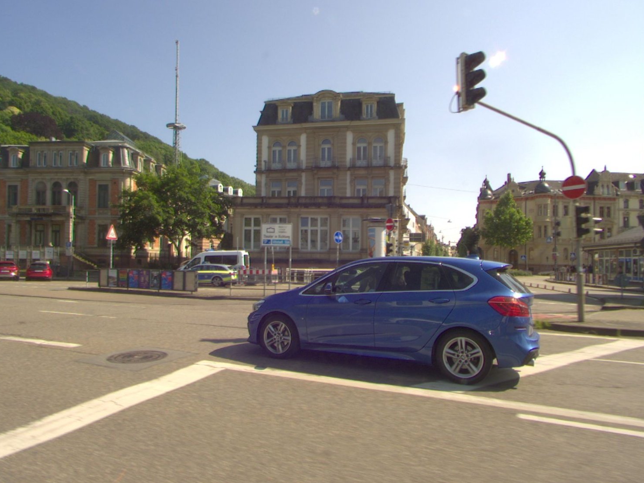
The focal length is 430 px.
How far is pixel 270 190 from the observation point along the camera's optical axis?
150ft

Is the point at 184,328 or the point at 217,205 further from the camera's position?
the point at 217,205

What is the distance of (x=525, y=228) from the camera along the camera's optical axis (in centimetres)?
7100

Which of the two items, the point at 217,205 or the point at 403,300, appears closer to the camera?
the point at 403,300

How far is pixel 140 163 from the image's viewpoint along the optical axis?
47.9 metres

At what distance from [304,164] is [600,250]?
3449 centimetres

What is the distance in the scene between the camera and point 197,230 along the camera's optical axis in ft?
127

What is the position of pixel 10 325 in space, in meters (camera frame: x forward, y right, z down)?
(8.91, -6.69, 1.73)

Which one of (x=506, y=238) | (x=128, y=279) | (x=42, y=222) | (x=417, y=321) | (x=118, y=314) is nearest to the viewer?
(x=417, y=321)

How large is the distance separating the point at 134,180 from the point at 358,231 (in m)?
24.9

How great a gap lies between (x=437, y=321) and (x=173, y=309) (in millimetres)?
10658

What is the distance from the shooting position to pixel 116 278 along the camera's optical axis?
2123 centimetres

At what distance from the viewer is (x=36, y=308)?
12.3 m

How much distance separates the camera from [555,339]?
944 centimetres

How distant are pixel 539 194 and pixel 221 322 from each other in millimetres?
83450

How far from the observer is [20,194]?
45.6m

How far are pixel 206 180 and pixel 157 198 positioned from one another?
15.2 ft

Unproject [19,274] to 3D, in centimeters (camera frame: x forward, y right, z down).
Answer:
(3351, -2437, 258)

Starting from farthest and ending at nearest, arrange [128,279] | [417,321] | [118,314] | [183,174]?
[183,174]
[128,279]
[118,314]
[417,321]

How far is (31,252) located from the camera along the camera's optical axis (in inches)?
1673

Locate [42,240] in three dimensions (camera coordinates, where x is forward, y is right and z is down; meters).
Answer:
(45.22, -30.27, -0.16)

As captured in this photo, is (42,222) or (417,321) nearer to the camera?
(417,321)

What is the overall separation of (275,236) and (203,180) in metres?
25.4
